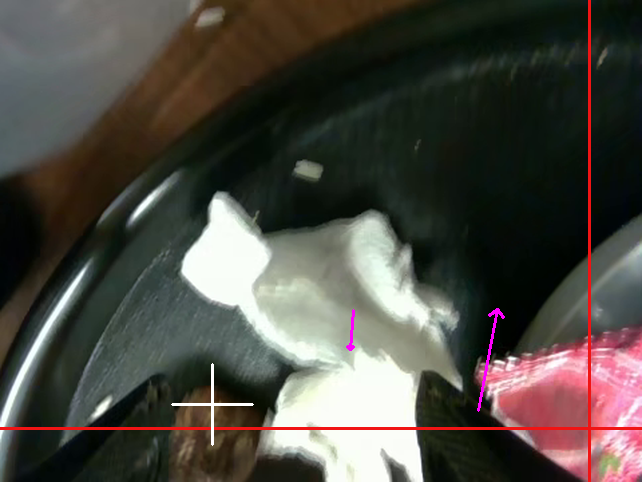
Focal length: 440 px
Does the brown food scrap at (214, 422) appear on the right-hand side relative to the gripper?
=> No.
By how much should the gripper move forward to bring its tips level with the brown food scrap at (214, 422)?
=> Roughly 1.8 centimeters.
